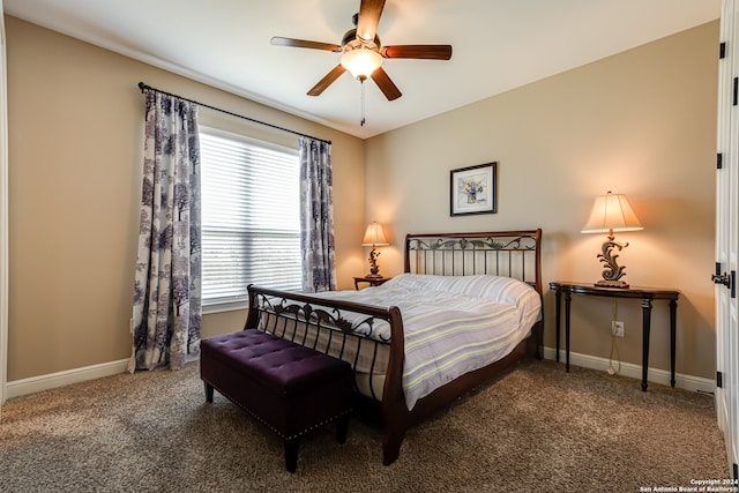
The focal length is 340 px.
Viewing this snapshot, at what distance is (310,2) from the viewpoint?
2336 mm

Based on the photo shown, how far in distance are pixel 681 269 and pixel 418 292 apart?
212cm

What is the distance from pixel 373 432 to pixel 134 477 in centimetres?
122

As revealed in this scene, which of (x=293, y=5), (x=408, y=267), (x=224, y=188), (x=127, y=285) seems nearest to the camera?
(x=293, y=5)

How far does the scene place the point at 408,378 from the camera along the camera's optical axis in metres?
1.72

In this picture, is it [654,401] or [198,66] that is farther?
[198,66]

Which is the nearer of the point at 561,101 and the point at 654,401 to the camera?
the point at 654,401

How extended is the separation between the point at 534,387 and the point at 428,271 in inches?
75.3

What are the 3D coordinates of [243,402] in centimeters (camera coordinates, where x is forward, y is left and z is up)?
(191, 72, -89)

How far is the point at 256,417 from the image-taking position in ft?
5.90

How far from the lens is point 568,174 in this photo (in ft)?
10.6

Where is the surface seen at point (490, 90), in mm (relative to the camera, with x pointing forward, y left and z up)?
(3607, -1299, 1678)

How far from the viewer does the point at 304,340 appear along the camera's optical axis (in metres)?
2.38

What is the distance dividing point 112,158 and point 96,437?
217cm

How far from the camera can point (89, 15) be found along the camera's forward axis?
248 cm

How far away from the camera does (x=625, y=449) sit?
183 centimetres

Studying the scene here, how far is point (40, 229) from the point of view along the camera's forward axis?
256 cm

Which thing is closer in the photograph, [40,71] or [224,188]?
[40,71]

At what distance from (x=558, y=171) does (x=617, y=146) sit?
49 centimetres

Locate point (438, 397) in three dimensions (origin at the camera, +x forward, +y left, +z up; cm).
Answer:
(198, -41, -89)

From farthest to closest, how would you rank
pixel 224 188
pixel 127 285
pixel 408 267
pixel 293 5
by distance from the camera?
pixel 408 267 → pixel 224 188 → pixel 127 285 → pixel 293 5

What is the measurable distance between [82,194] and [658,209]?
4.71 meters

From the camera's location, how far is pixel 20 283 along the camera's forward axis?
2479 mm
